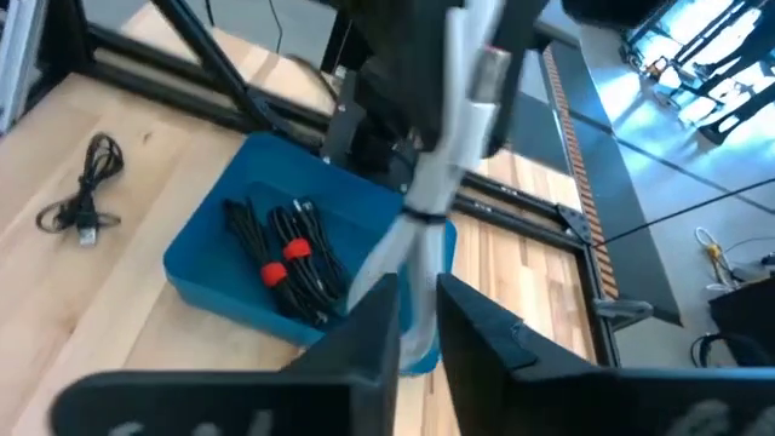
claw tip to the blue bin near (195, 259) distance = 34 cm
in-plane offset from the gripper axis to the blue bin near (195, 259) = left 20 cm and down 11 cm
